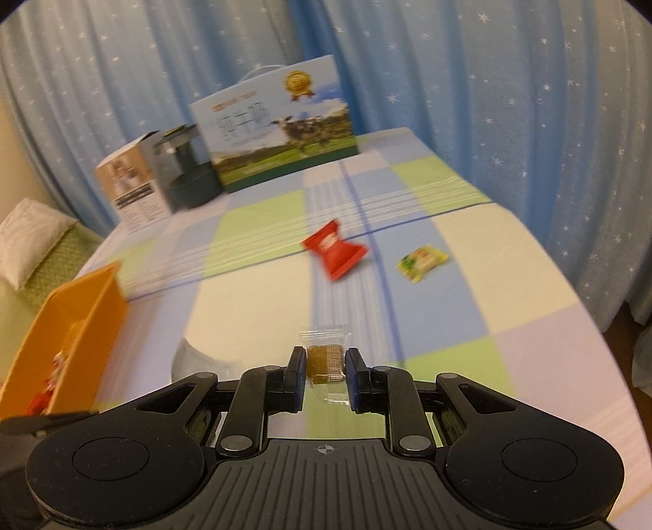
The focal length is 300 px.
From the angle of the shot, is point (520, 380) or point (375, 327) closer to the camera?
point (520, 380)

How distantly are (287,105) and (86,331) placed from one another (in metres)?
0.47

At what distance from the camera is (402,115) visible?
646 mm

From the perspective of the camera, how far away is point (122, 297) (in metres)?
0.37

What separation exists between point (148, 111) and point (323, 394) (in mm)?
1049

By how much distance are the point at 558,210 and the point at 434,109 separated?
535mm

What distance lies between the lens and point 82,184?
1.06 metres

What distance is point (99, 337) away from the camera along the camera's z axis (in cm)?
29.9

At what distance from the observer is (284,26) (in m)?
0.49

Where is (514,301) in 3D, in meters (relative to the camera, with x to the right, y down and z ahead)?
(0.164, 0.017, 0.228)

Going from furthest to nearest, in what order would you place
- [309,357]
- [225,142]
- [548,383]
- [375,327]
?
[225,142], [375,327], [548,383], [309,357]

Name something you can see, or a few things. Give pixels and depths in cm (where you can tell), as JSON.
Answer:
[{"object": "small yellow-green candy", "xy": [421, 261], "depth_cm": 28.9}, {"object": "orange bin", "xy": [69, 325], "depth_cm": 39.2}, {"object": "red wrapped candy", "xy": [334, 251], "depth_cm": 30.8}, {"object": "small clear-wrapped brown candy", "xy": [324, 363]}]

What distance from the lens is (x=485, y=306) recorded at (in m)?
0.23

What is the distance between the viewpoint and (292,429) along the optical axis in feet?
0.68

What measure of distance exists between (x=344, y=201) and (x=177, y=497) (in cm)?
41.4

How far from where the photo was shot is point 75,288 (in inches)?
14.51

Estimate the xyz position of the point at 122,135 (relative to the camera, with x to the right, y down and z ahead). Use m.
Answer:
(-0.730, -0.530, 0.830)

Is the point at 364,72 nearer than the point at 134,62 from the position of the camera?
Yes
